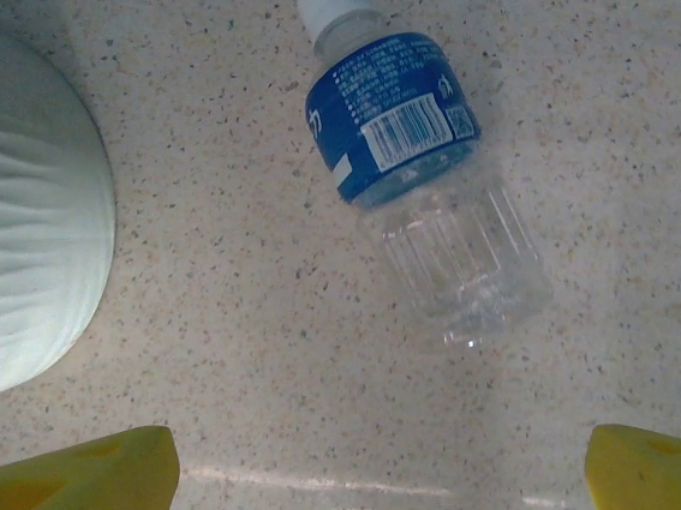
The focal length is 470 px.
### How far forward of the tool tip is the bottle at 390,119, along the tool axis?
10.9 cm.

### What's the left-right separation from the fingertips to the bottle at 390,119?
Right: 0.5 cm.

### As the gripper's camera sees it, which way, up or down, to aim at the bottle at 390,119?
Up.

